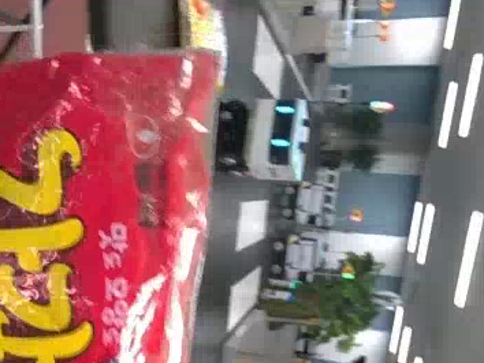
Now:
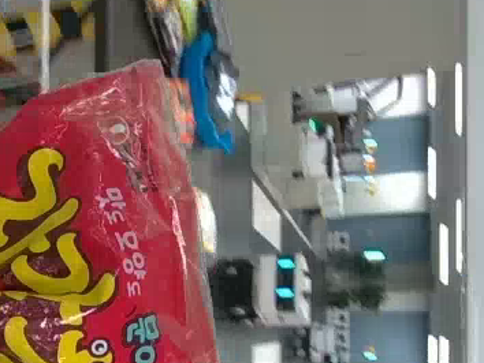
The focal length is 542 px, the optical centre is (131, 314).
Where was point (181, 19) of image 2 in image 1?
out of view
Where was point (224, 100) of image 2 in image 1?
out of view
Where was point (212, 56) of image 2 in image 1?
out of view
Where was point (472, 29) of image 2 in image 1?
out of view
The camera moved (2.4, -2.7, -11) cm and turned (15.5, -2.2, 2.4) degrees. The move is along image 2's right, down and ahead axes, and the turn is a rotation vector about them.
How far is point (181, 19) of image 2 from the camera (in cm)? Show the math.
In image 1: out of view, so can't triangulate
Depth ~ 133.5 cm
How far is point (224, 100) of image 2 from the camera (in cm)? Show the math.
In image 1: out of view, so can't triangulate
Depth ~ 161.4 cm
